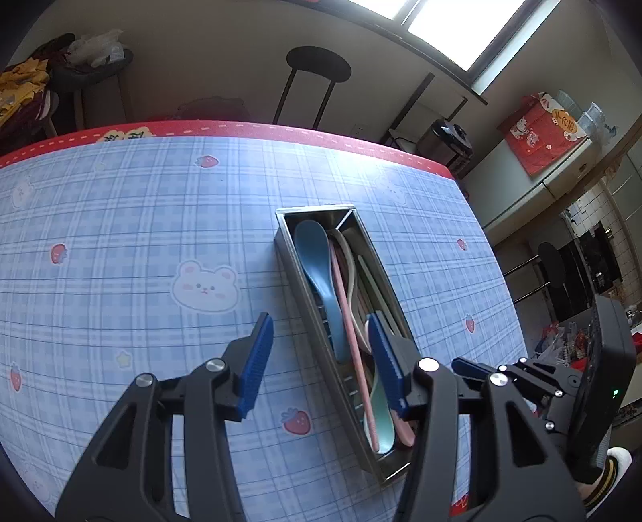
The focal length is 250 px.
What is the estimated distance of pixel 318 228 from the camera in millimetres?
260

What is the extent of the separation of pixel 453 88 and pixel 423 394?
5.172ft

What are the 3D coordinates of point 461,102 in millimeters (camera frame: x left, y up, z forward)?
(-863, 955, 1115)

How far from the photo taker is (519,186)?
1.206 meters

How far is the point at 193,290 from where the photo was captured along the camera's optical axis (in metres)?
0.209

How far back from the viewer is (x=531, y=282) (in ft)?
6.707

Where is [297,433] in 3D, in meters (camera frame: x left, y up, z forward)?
(0.022, -0.159, 0.183)

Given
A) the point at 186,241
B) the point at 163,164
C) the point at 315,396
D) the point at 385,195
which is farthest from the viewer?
the point at 385,195

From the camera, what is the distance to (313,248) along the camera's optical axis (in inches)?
10.05

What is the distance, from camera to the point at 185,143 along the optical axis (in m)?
0.282

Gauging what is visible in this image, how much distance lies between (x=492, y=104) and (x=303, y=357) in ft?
6.104

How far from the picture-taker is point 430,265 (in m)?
0.350

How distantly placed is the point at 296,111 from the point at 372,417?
118.6 cm

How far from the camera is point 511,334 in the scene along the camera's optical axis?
0.368m

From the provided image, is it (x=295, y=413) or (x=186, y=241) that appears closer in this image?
(x=295, y=413)

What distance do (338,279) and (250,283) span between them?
8.9 centimetres

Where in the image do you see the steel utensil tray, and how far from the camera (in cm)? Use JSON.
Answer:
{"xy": [290, 257], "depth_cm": 23.6}

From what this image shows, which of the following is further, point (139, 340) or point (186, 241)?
point (186, 241)
